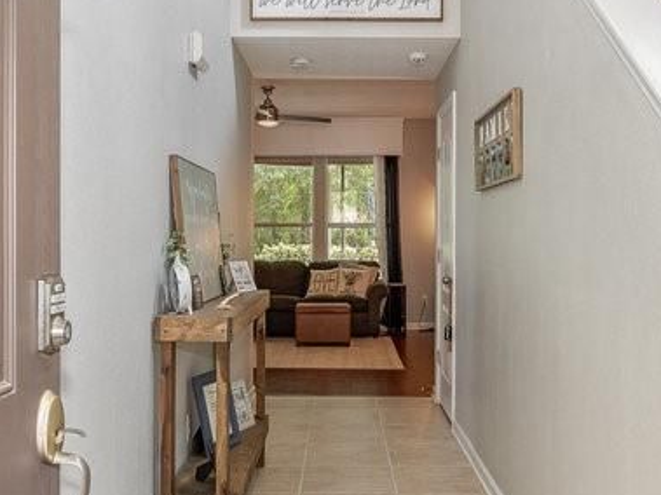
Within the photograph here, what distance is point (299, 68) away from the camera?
484 centimetres

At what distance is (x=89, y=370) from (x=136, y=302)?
1.49 ft

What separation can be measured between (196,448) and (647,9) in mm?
2464

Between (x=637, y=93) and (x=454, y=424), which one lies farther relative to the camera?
(x=454, y=424)

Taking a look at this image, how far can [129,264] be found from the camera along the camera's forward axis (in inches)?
88.2

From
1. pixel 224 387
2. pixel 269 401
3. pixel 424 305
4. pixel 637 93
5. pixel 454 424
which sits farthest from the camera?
pixel 424 305

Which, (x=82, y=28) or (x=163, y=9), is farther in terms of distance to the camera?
(x=163, y=9)

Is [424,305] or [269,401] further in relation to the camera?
[424,305]

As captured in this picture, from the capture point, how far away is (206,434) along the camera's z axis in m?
3.04

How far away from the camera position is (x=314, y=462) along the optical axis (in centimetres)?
382

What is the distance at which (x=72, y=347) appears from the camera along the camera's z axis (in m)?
1.74

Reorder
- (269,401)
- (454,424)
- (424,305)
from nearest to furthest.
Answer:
(454,424) → (269,401) → (424,305)

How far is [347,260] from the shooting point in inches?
412

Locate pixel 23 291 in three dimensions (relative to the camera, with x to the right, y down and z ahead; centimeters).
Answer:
(-44, 6, 98)

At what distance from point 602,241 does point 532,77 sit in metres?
0.91

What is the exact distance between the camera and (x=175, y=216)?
9.17ft

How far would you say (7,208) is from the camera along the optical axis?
3.09 feet

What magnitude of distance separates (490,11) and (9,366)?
2.97m

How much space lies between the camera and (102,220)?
6.50 feet

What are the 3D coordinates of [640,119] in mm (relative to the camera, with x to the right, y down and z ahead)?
(755, -312, 1704)

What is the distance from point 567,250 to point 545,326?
1.18ft

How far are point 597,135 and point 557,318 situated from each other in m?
0.66

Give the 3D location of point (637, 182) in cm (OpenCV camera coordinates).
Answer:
(75, -16, 172)
